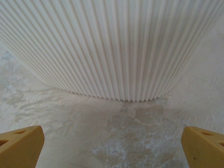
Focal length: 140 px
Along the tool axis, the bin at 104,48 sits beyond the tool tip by 2.1 cm.
